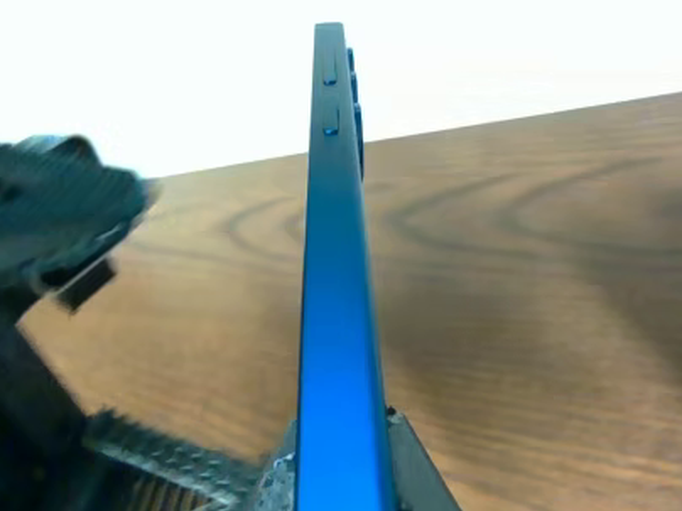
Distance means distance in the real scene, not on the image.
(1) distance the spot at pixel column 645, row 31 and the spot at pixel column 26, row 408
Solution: Around 39.4cm
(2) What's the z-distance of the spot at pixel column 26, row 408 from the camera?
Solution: Around 14.9cm
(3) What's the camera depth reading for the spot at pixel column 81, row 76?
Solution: Around 59.2cm
